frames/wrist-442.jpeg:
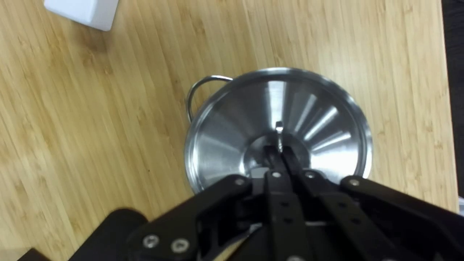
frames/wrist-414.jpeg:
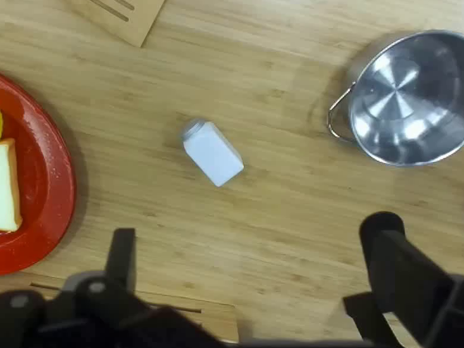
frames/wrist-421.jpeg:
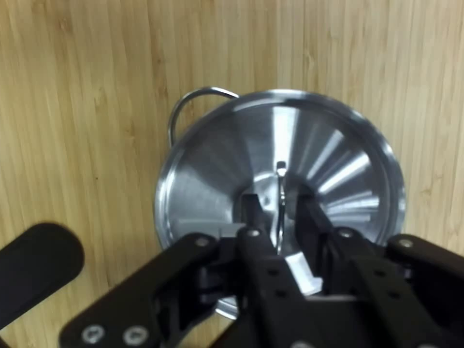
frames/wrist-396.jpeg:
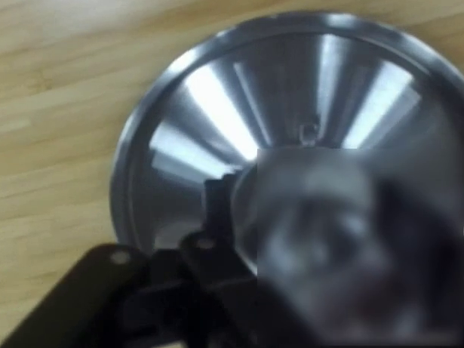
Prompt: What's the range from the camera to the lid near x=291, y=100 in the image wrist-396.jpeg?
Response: It's about 16.3cm away.

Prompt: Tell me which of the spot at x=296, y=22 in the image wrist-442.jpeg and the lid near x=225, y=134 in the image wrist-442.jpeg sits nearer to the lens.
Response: The lid near x=225, y=134 in the image wrist-442.jpeg is nearer the lens.

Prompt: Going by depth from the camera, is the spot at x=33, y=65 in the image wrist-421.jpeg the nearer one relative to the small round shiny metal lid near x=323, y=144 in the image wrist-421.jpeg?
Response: no

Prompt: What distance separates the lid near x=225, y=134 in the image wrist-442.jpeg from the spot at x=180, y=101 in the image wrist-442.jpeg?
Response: I'd say 8.6cm.

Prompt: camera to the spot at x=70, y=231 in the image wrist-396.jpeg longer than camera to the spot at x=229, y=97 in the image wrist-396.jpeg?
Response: yes

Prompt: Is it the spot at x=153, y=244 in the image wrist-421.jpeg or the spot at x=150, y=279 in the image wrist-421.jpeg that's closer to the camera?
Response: I'd say the spot at x=150, y=279 in the image wrist-421.jpeg.

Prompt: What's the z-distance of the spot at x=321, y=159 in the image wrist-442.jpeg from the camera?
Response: Looks like 17.3cm.

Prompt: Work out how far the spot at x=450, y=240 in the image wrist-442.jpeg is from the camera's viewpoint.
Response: It's 8.8cm away.

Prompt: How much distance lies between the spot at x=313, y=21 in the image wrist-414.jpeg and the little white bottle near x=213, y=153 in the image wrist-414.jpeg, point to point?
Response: Best guess: 15.8cm.

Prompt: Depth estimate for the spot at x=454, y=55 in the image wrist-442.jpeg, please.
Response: Close to 89.2cm.

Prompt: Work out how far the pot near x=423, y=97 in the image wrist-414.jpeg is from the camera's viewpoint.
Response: The camera is 46.6cm from the pot near x=423, y=97 in the image wrist-414.jpeg.

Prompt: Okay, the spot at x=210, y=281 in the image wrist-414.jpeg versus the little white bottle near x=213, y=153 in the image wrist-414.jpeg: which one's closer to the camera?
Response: The little white bottle near x=213, y=153 in the image wrist-414.jpeg is the nearer one.

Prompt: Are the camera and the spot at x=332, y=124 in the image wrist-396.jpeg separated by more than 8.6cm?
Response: yes

